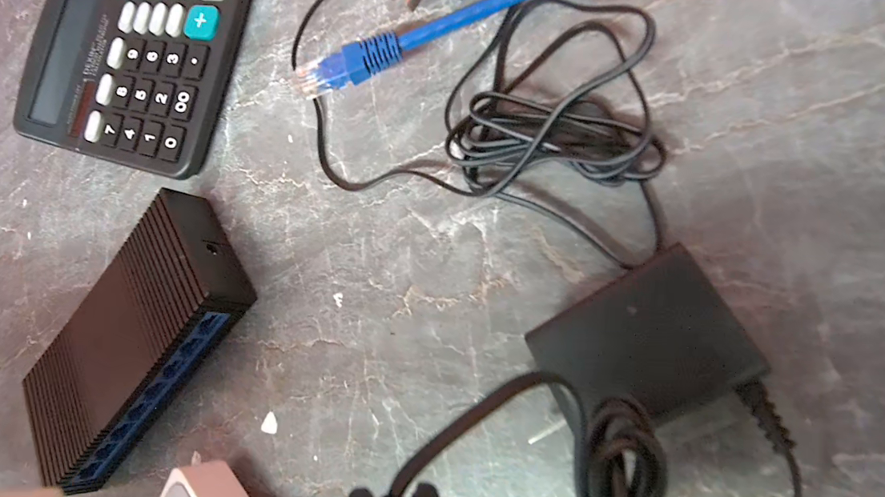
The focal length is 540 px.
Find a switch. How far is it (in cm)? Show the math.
Position in the image: (122, 342)
Edge pixels: (40, 472), (221, 225)
Span in the image = sqrt((221 - 40)^2 + (472 - 225)^2) = 306 px
Actual span ≈ 14.7 cm
Distance from the camera = focal length * actual span / span in the image = 540 * 14.7 / 306 = 25.9 cm
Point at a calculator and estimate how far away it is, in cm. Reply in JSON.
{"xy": [134, 60], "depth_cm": 31.3}
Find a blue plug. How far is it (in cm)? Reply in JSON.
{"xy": [347, 64], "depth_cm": 21.1}
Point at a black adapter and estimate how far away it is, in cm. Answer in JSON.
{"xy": [647, 334], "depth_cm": 13.9}
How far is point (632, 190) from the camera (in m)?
0.171
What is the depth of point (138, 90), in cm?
30.6
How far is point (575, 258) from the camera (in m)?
0.177
